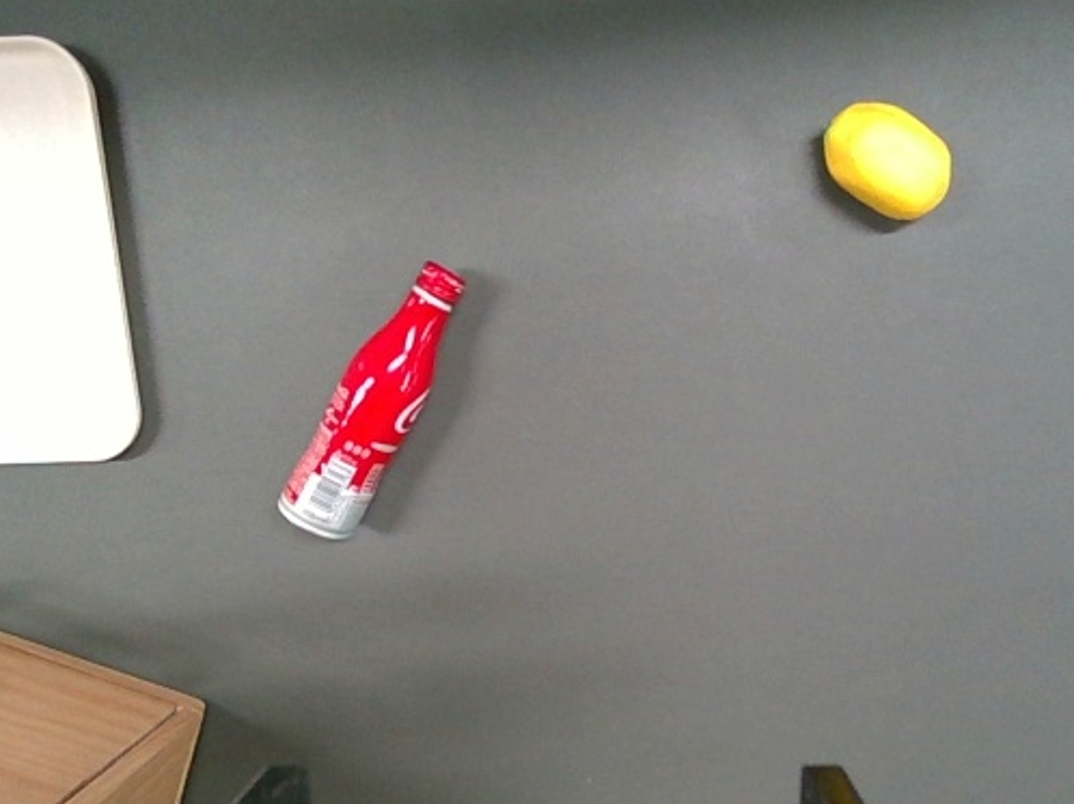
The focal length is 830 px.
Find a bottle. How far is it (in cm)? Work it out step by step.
Position in the image: (384, 386)
Edge pixels: (310, 531), (445, 269)
Size in the image = √((445 - 310)² + (531 - 269)²) = 295 px
Actual size ≈ 18.5 cm
Distance = focal length × actual size / size in the image = 830 × 18.5 / 295 = 52.1 cm
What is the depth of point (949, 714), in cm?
59.4
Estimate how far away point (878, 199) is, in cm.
50.3
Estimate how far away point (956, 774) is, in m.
0.604
